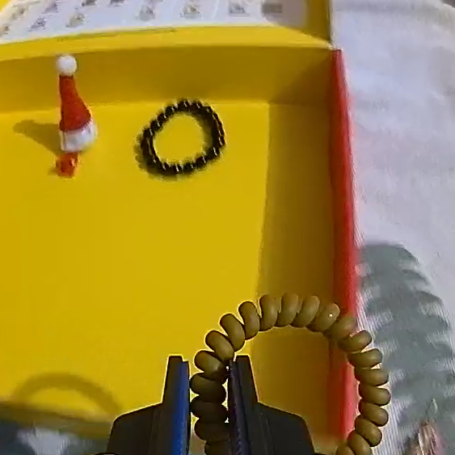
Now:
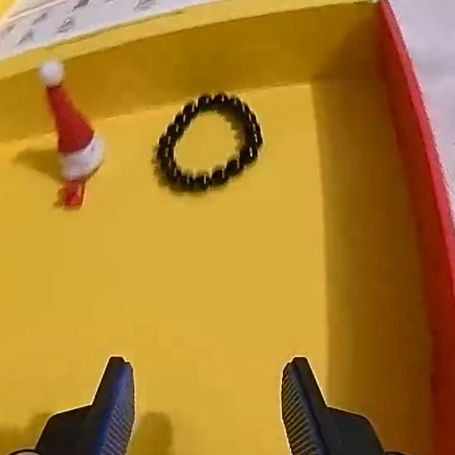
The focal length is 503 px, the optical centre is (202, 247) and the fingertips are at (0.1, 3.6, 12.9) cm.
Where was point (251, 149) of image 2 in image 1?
[215, 150]
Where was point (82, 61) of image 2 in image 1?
[86, 56]
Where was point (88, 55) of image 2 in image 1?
[92, 52]
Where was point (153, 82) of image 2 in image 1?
[143, 82]
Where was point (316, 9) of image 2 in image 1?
[284, 47]
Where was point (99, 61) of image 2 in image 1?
[100, 58]
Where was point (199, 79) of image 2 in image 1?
[181, 86]
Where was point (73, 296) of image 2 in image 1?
[60, 249]
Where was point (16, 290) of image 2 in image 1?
[11, 239]
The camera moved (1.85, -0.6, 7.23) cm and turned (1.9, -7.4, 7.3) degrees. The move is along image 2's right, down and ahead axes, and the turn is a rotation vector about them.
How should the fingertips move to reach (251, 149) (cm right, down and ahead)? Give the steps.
Same point in image 1: (215, 150)
Lens distortion: small
Corrected for the turn = (215, 150) rotated by (-1.9, 7.4, -7.3) degrees = (269, 161)
Disparity in x = 269 - 251 = 18 px
Pixels from centre = 269 - 202 = 67 px
Depth = (focal length * move right - pixels from centre * move ahead) / disparity = (503 * 1.85 - 67 * 7.23) / 18 = (930.55 - 484.41) / 18 = 446.14 / 18 = 24.8 cm
Right of the camera = (x - centre x) * depth / focal length = (251 - 202) * 24.8 / 503 = 2.4 cm
Down from the camera = (y - centre y) * depth / focal length = (149 - 247) * 24.8 / 503 = -4.8 cm
From the fingertips = (right, down, depth) - fingertips = (2.4, -4.8, 24.8) - (0.1, 3.6, 12.9) = (2.3, -8.4, 11.9) cm
Would closing now pinch that exact spot? no
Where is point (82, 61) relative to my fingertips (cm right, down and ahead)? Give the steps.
Same point in image 1: (86, 56)
Lens distortion: noticeable, but triangulation still works here
Corrected for the turn = (86, 56) rotated by (-1.9, 7.4, -7.3) degrees = (132, 91)
Disparity in x = 132 - 82 = 50 px
Pixels from centre = 132 - 202 = -70 px
Depth = (focal length * move right - pixels from centre * move ahead) / disparity = (503 * 1.85 - (-70) * 7.23) / 50 = (930.55 - (-506.1)) / 50 = 1436.65 / 50 = 28.7 cm
Right of the camera: about -7.4 cm
Down from the camera: about -11.5 cm
From the fingertips = (right, down, depth) - fingertips = (-7.4, -11.5, 28.7) - (0.1, 3.6, 12.9) = (-7.5, -15.1, 15.8) cm
Would closing now pinch that exact spot? no
